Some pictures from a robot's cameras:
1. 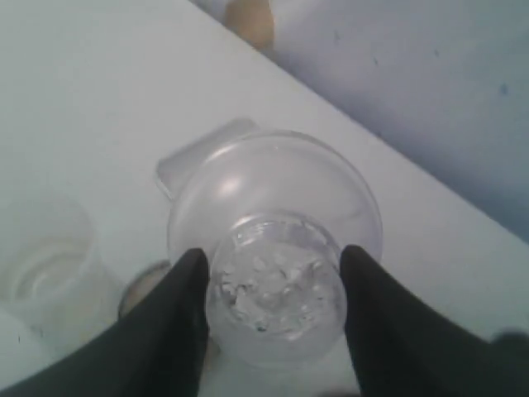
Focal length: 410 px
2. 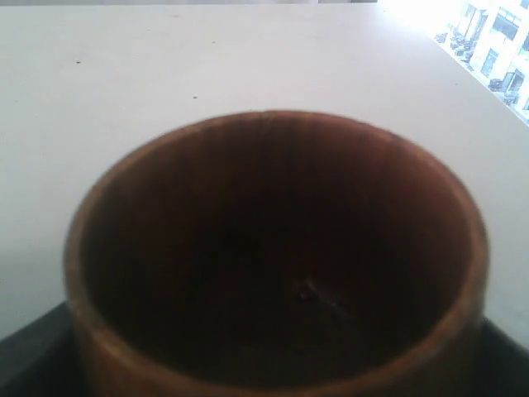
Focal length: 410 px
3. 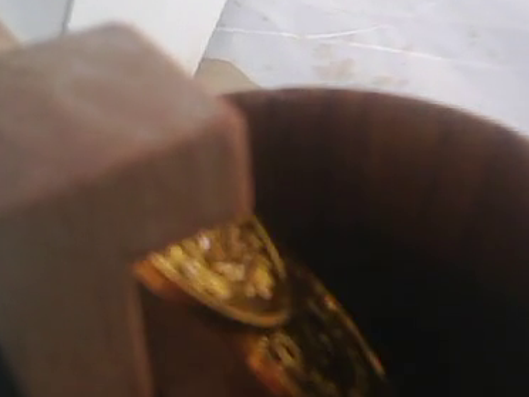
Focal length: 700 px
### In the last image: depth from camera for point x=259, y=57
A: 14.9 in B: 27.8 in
B: 27.8 in

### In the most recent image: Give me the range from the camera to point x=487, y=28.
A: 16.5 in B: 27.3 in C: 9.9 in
B: 27.3 in

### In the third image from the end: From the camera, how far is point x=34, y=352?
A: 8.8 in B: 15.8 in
B: 15.8 in

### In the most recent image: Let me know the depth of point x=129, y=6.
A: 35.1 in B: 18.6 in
B: 18.6 in

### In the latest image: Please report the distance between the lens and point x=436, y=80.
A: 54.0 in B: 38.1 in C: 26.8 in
C: 26.8 in

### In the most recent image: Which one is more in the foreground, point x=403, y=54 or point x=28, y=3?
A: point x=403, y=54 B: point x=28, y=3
B: point x=28, y=3

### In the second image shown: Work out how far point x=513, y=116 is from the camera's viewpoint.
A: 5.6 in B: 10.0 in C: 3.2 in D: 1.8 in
B: 10.0 in

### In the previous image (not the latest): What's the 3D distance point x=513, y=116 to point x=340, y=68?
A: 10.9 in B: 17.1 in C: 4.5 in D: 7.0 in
C: 4.5 in

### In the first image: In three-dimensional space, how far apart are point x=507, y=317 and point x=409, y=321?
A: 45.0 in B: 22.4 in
B: 22.4 in

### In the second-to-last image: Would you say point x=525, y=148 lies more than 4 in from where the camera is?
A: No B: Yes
B: Yes

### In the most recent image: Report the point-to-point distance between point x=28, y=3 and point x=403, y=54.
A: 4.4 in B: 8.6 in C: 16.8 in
C: 16.8 in

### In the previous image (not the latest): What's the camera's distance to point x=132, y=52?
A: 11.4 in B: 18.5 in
A: 11.4 in

